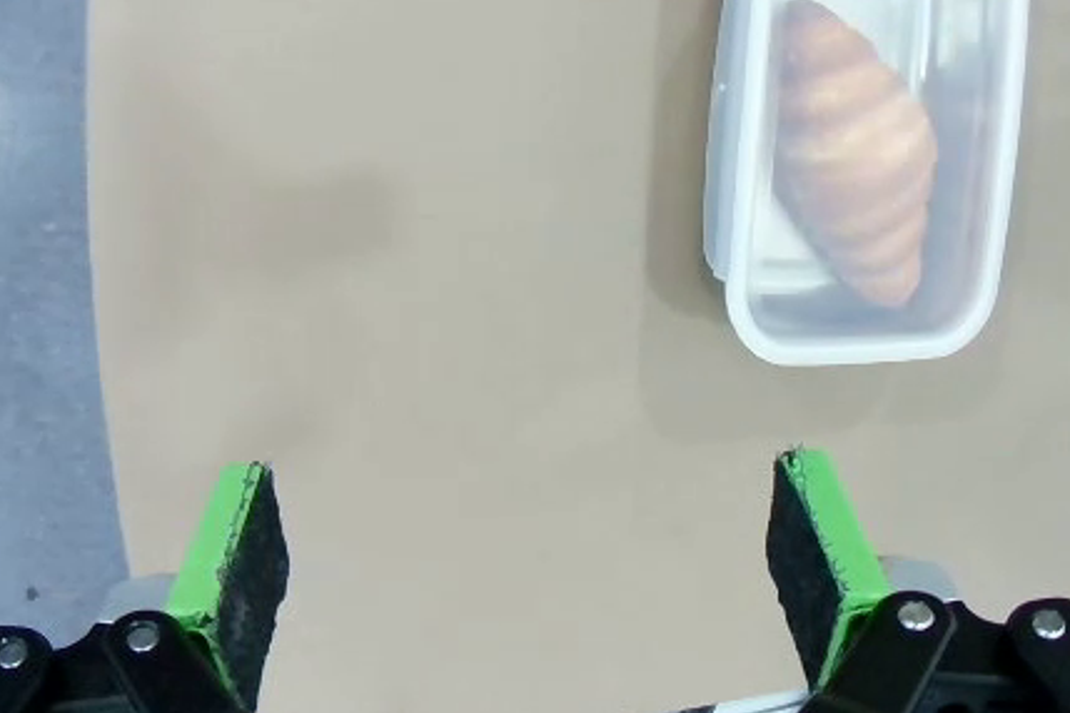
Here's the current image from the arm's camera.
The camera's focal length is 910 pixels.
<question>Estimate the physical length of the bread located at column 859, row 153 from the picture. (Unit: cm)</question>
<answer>12.3 cm.</answer>
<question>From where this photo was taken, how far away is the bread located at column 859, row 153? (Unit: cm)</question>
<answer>41.5 cm.</answer>
